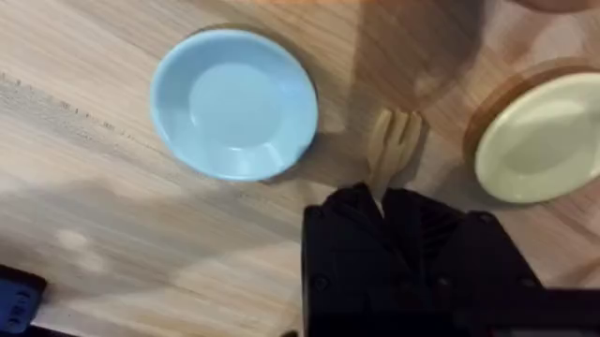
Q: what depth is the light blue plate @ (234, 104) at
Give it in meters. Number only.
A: 0.169
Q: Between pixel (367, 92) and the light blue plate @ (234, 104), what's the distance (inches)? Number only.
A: 2.6
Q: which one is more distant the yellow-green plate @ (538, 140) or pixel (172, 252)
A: pixel (172, 252)
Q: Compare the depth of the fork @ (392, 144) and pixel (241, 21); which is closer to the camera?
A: pixel (241, 21)
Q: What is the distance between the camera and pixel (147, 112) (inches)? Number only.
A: 6.9
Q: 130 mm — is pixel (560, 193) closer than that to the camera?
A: no
